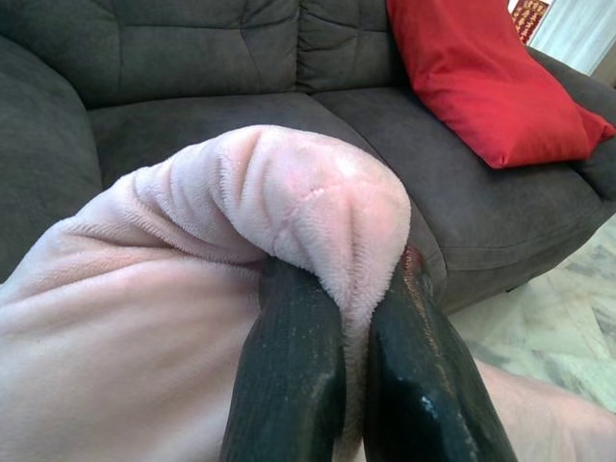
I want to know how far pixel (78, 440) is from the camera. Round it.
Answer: 0.09 m.
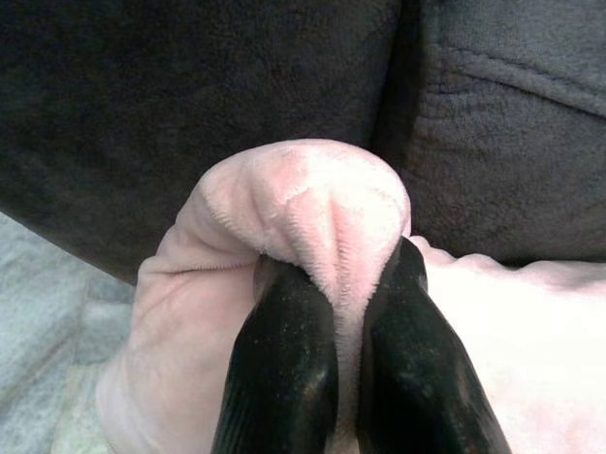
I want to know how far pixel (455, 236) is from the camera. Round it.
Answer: 0.17 m.
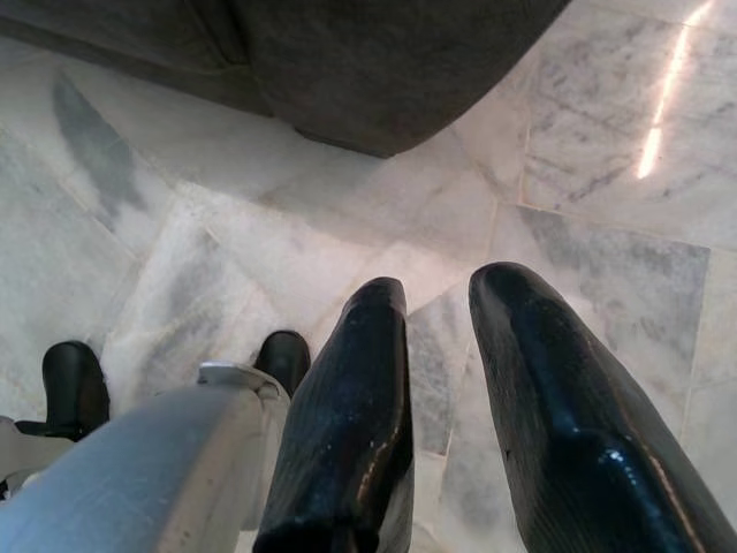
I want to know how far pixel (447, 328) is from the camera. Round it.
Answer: 0.66 m.
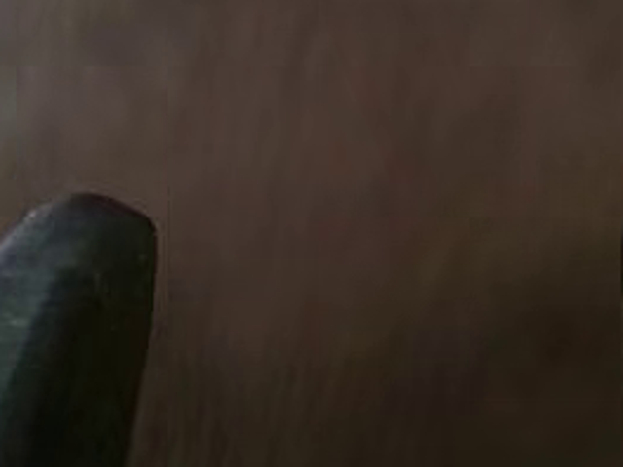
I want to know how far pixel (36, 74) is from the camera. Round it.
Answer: 0.14 m.
